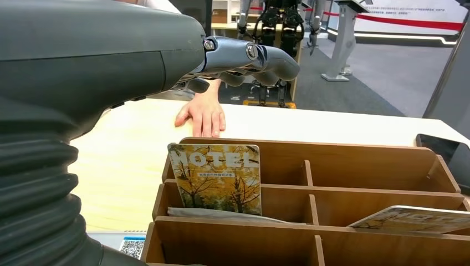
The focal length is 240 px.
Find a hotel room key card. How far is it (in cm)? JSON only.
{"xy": [218, 177], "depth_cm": 13.7}
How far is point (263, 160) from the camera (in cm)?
16.8
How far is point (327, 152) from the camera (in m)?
0.164
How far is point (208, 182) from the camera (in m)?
0.140
